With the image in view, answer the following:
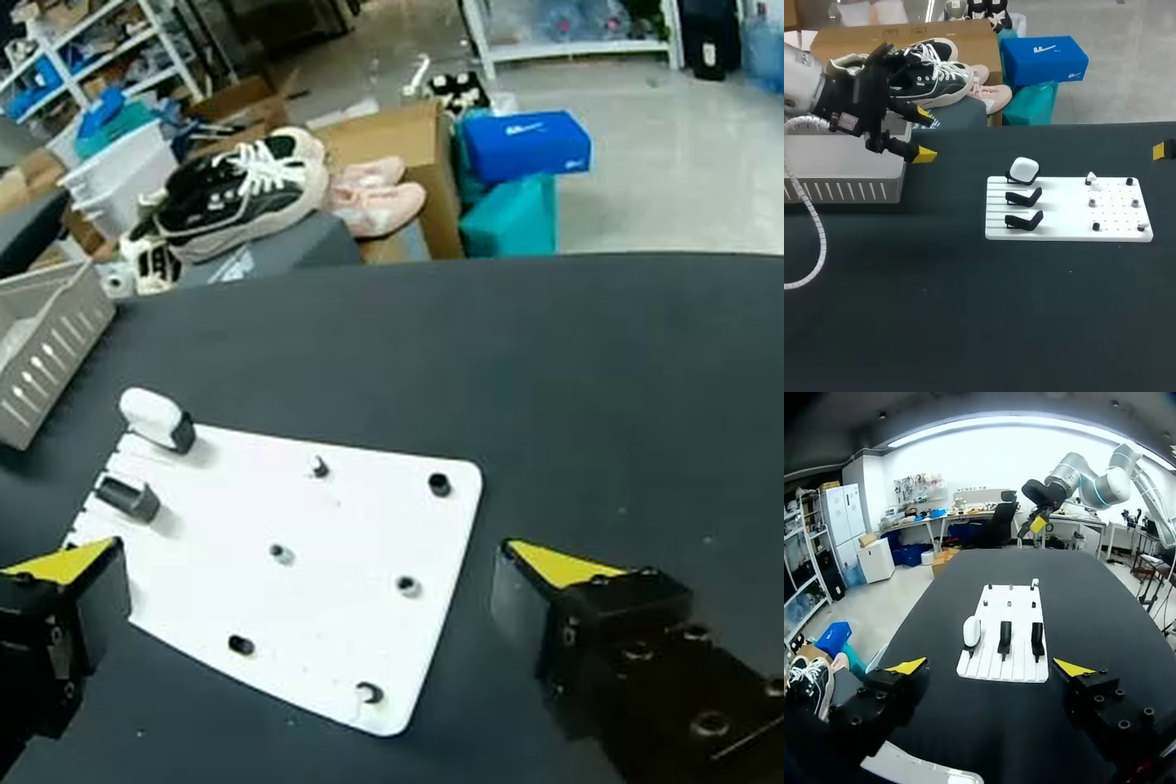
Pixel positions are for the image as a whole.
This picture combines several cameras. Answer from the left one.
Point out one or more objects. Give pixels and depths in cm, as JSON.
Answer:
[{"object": "board", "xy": [363, 587], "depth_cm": 26.0}]

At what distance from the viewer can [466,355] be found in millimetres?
350

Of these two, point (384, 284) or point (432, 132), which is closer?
point (384, 284)

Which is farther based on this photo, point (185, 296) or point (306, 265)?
point (306, 265)

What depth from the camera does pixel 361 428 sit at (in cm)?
33.9

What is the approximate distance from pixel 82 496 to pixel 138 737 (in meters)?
0.224

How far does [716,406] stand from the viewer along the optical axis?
26.7 cm

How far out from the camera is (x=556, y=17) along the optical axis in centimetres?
222.4

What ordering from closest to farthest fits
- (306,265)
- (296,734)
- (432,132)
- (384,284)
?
(296,734), (384,284), (306,265), (432,132)

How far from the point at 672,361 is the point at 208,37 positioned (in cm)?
353.4

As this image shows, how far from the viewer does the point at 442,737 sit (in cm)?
20.5

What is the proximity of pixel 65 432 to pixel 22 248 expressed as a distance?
1090mm

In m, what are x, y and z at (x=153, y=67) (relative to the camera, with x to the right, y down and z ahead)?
(-1.642, -2.355, 2.775)

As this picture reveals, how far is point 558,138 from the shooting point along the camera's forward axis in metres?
1.141

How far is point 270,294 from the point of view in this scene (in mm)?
469

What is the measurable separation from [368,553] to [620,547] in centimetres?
13.9

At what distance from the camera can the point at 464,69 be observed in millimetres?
2654

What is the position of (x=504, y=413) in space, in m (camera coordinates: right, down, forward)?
(0.071, 0.014, 0.313)
